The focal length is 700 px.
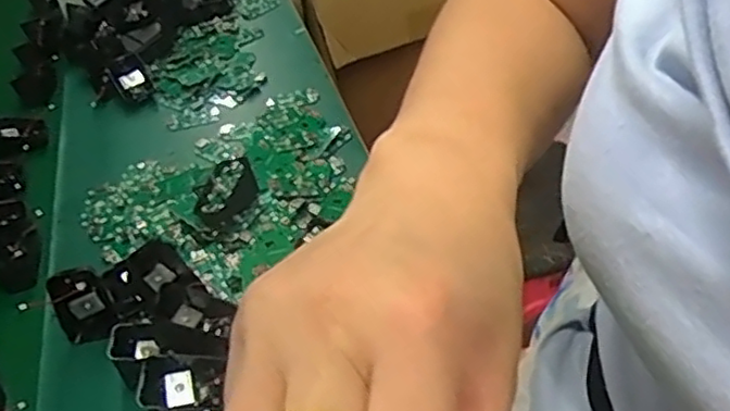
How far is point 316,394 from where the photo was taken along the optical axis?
150 millimetres

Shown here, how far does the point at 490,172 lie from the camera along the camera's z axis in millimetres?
214

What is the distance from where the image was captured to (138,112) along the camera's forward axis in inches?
35.56

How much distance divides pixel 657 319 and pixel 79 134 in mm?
812

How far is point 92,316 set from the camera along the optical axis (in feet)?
2.04

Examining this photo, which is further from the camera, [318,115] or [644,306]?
[318,115]

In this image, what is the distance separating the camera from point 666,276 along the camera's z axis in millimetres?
175

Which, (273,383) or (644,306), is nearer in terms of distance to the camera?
(273,383)

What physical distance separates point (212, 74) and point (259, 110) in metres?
0.12

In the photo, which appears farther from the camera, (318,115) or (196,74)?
(196,74)

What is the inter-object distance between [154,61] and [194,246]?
0.41m

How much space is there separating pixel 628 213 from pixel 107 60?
89.9cm

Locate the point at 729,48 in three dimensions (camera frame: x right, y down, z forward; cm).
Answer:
(7.3, -3.2, 14.1)

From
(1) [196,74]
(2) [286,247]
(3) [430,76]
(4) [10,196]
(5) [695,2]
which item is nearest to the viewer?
(5) [695,2]

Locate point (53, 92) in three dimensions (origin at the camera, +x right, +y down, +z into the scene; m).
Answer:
(-0.465, -0.168, 1.045)

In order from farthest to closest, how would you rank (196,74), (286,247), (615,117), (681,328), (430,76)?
(196,74)
(286,247)
(430,76)
(615,117)
(681,328)

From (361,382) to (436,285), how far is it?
2.7cm

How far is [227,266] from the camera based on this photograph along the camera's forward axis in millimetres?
642

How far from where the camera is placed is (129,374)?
556 millimetres

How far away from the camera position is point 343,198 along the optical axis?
2.379 ft

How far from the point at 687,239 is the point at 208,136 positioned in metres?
0.72

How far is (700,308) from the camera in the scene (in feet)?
0.55

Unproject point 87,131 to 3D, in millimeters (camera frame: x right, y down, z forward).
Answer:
(-344, -92, 866)
